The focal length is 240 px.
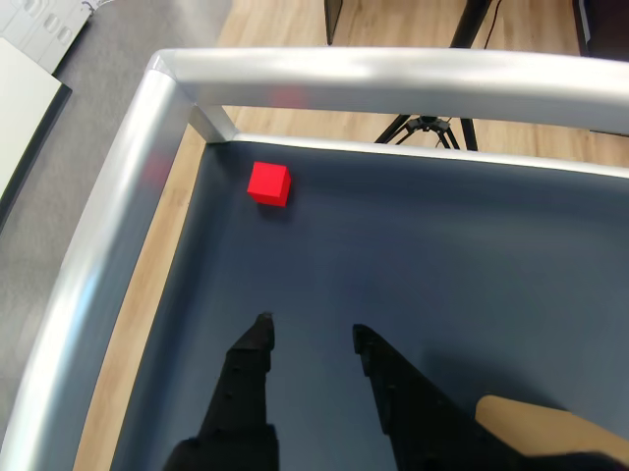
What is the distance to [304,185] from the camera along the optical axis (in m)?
0.240
